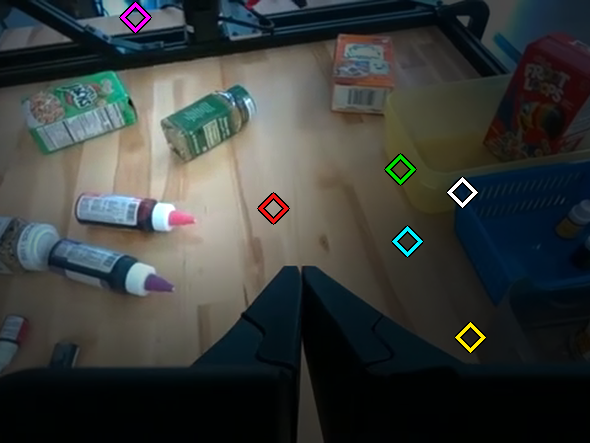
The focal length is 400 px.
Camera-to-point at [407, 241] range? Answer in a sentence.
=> It's about 39.5 centimetres away.
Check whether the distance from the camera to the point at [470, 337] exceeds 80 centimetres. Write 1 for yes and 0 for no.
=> 0
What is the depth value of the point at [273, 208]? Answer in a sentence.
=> Its depth is about 42.1 centimetres.
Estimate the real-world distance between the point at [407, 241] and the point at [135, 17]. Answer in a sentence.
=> It's about 59.7 centimetres.
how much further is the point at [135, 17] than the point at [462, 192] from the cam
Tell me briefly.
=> 29.3 centimetres.
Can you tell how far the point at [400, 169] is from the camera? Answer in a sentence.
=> It's 42.8 centimetres away.
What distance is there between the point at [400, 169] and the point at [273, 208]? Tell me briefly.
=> roughly 14.0 centimetres
